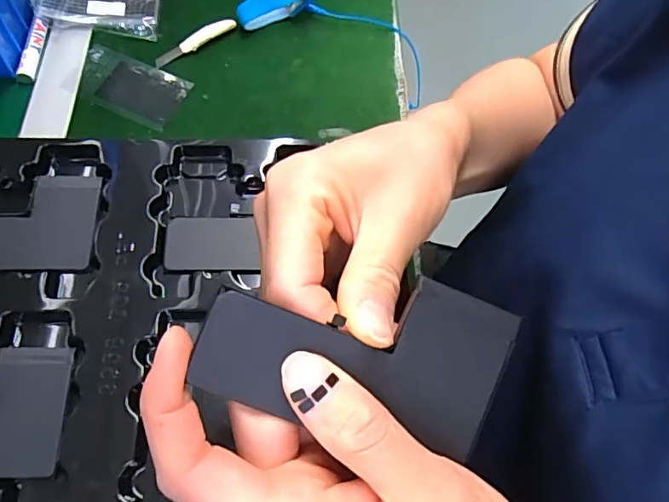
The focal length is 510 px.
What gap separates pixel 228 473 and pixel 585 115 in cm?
24.9

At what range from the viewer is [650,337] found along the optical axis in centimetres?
21.1

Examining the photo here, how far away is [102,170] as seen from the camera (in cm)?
27.9

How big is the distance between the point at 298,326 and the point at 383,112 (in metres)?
0.34

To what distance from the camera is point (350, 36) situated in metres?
0.49

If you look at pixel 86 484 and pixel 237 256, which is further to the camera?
pixel 237 256

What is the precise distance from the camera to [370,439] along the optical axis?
5.75 inches

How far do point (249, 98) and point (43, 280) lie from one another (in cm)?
26.4

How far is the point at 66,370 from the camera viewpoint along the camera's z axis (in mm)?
236

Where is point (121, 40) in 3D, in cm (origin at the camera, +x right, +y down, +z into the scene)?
(-20.2, -20.0, 45.2)

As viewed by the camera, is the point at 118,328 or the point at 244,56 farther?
the point at 244,56

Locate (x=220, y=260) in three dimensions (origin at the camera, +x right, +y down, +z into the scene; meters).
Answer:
(-0.063, 0.005, 0.270)

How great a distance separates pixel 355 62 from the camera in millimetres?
478

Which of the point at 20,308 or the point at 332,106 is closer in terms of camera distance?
the point at 20,308

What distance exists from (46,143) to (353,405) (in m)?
0.24

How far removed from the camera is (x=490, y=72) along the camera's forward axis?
37.8cm

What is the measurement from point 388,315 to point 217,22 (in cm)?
40.1

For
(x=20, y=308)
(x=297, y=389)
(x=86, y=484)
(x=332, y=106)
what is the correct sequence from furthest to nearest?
(x=332, y=106) → (x=20, y=308) → (x=86, y=484) → (x=297, y=389)

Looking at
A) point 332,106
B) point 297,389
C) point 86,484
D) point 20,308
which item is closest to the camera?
point 297,389

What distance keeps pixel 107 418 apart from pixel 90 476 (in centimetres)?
2.4

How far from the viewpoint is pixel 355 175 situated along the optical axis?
19.0 cm

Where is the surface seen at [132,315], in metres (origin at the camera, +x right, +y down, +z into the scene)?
(-0.101, 0.032, 0.243)

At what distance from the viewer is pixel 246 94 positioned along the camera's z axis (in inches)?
17.69
